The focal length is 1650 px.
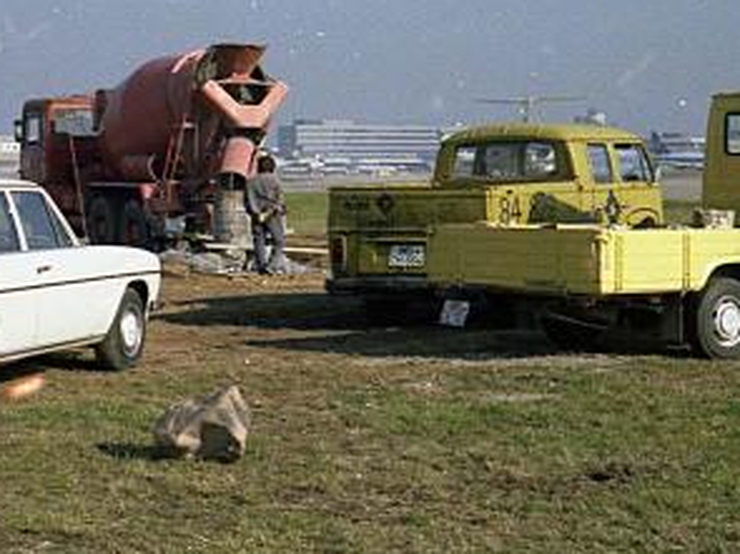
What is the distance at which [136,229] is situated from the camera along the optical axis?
26696 millimetres

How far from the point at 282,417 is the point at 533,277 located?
128 inches

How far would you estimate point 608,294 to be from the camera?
12340mm

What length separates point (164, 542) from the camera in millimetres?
6928

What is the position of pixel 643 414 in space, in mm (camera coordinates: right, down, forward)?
(1687, 850, 10286)

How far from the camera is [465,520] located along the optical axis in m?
7.40

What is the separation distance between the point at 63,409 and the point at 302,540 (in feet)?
12.6

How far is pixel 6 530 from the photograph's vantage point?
7151 mm

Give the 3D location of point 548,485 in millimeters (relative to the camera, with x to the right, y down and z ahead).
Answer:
(871, 1018, 8160)

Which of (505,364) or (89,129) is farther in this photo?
(89,129)

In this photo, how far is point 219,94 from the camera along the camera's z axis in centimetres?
2475

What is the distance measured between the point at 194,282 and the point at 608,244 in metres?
10.6

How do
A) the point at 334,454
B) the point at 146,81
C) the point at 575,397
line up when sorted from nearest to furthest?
the point at 334,454
the point at 575,397
the point at 146,81

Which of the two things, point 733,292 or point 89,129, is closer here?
point 733,292

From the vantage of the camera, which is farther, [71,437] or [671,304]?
[671,304]

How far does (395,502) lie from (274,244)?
15448 millimetres

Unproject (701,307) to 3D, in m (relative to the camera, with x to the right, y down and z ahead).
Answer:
(2.57, 0.23, 12.94)

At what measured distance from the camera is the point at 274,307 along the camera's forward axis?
18429 mm

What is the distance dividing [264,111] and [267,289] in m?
5.25

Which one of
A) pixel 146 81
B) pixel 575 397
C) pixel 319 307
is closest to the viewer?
pixel 575 397

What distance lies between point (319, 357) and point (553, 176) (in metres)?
3.64

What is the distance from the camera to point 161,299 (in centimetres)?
1927

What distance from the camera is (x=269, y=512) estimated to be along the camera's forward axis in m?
7.55
